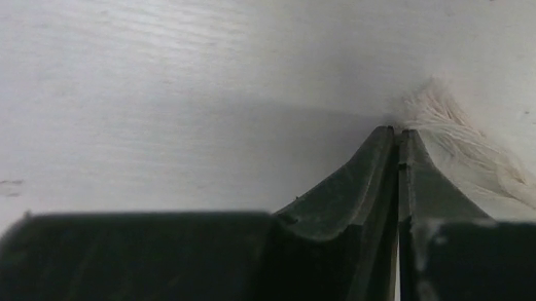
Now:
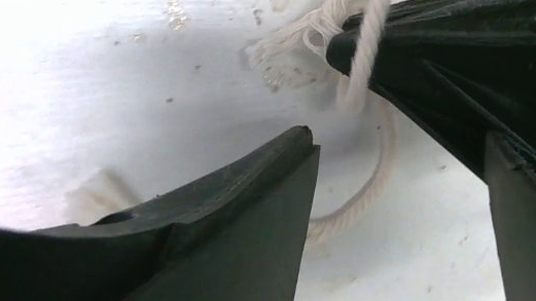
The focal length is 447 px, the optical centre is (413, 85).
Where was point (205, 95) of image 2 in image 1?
[525, 3]
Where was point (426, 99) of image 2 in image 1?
moved
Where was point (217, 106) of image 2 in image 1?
[531, 20]
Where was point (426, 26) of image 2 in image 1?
moved
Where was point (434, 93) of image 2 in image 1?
moved
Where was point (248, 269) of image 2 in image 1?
on the gripper
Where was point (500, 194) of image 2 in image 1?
on the gripper
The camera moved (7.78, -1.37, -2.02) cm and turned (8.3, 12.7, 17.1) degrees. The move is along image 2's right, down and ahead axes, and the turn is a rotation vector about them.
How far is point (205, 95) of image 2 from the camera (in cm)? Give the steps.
Match in image 1: (525, 3)
Lens distortion: small
Without the rotation = (525, 3) rotated by (-8.3, -12.7, -17.1) degrees = (406, 56)
Disparity in x = 406 − 205 = 201 px
Pixels from centre = 406 − 413 = -7 px
Depth = (focal length × move right − pixels from centre × move ahead) / disparity = (447 × 7.78 − (-7) × (-2.02)) / 201 = (3477.66 − 14.14) / 201 = 3463.52 / 201 = 17.2 cm
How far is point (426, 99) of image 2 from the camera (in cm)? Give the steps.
Match in image 1: it moved, so can't triangulate
Depth ≈ 15.1 cm
